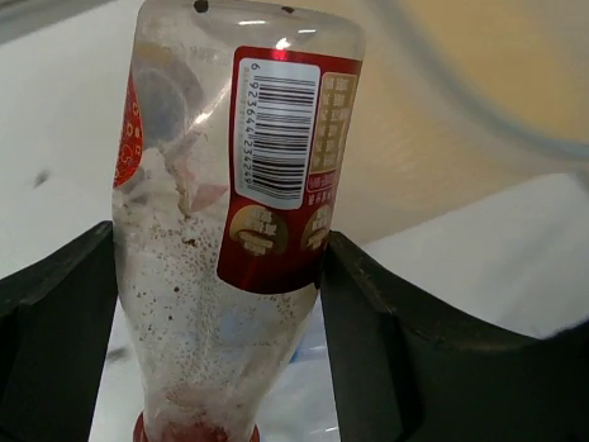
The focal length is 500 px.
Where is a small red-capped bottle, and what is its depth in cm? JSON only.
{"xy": [215, 128], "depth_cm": 10.6}
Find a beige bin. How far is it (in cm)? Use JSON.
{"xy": [493, 15], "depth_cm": 39.6}
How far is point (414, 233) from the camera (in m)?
0.54
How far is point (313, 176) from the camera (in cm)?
11.2
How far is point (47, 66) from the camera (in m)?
0.51
